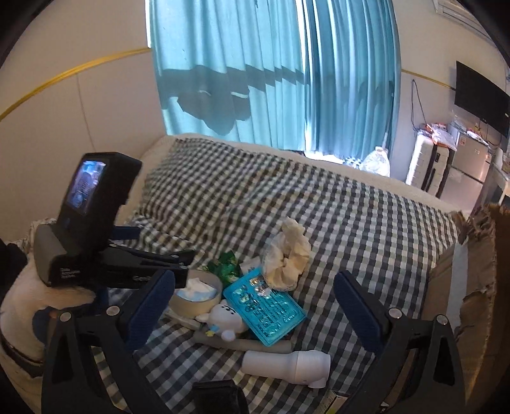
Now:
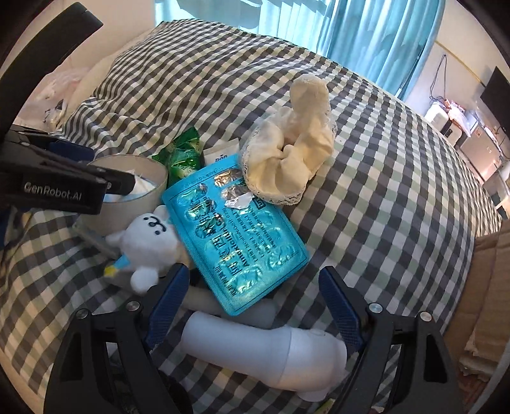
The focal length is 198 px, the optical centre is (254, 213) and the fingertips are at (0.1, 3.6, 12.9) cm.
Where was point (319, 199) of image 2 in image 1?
[306, 284]
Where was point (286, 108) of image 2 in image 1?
[281, 233]
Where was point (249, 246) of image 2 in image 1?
[272, 313]
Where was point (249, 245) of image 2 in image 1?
[272, 312]
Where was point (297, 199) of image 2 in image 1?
[293, 287]
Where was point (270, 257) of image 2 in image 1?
[283, 317]
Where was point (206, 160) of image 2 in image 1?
[242, 270]
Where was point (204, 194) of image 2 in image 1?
[246, 290]
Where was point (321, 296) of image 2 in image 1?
[315, 334]
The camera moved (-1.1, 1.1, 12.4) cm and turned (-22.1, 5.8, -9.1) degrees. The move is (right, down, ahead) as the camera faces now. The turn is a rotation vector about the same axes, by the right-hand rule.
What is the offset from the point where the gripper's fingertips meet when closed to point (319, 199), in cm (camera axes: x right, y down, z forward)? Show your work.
Same point in image 1: (306, 284)
Lens distortion: small
Without the rotation = (306, 284) rotated by (22.1, -5.8, 9.1) degrees = (277, 210)
Disparity in x = 277 - 319 = -42 px
Pixels from centre = 277 - 254 = 23 px
Depth = (focal length * move right - pixels from centre * move ahead) / disparity = (198 * (-1.1) - 23 * 12.4) / (-42) = (-217.8 - 285.2) / (-42) = -503 / (-42) = 12.0 cm
Right of the camera ~ 4.1 cm
Down from the camera ~ -0.9 cm
Offset = (right, down, depth) - fingertips = (4.1, -0.9, 12.0) - (0.1, 3.6, 12.9) = (4.0, -4.5, -0.9) cm
If I closed now, would that point be between the fingertips? no
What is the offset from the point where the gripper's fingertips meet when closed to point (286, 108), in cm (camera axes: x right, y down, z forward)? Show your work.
Same point in image 1: (281, 233)
Lens distortion: too large to triangulate
Estimated depth ~ 13.6 cm
Right of the camera ~ 2.5 cm
Down from the camera ~ -8.2 cm
Offset = (right, down, depth) - fingertips = (2.5, -8.2, 13.6) - (0.1, 3.6, 12.9) = (2.4, -11.8, 0.7) cm
If I closed now, would that point be between the fingertips? no
